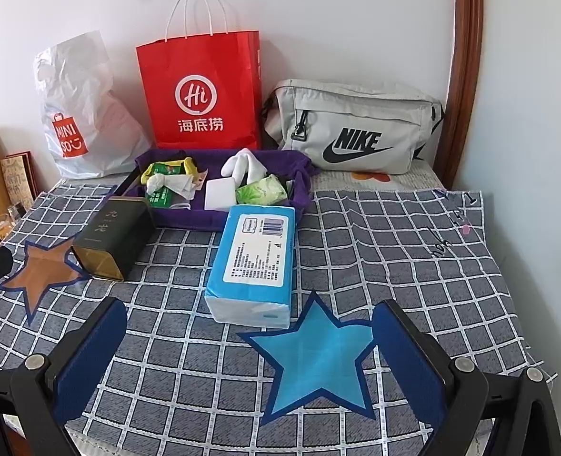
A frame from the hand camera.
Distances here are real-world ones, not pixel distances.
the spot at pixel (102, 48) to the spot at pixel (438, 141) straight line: 83.9 cm.
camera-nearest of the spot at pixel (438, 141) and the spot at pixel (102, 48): The spot at pixel (102, 48).
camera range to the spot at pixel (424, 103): 52.6 cm.
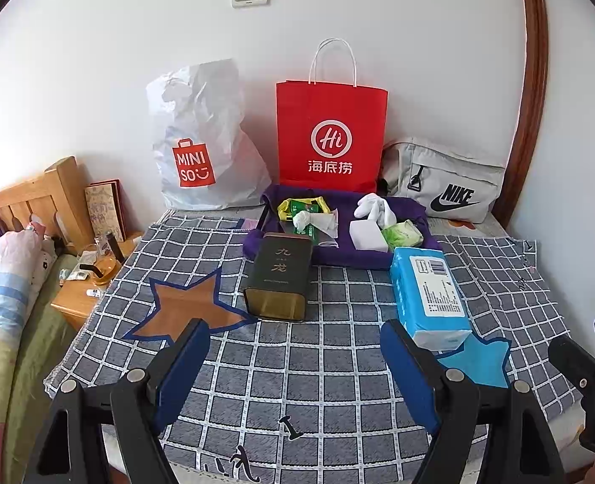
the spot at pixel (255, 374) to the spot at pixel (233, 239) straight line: 27.6 cm.
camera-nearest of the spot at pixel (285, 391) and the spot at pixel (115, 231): The spot at pixel (285, 391).
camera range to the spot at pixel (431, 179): 53.6 cm.
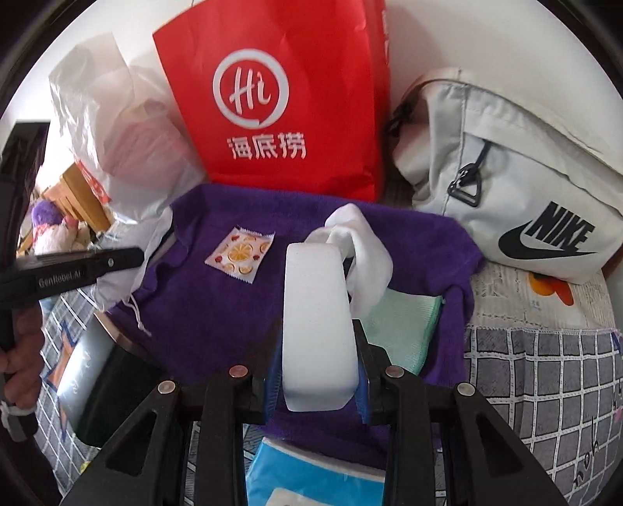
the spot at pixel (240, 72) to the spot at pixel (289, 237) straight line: 17.9 cm.
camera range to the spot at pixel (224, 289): 22.6 cm.
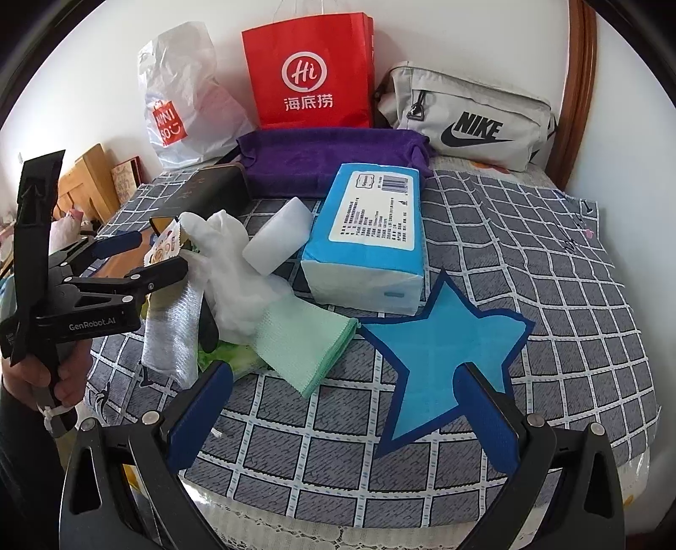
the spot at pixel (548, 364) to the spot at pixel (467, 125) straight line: 40.7 cm.
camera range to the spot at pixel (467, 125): 35.8 cm.
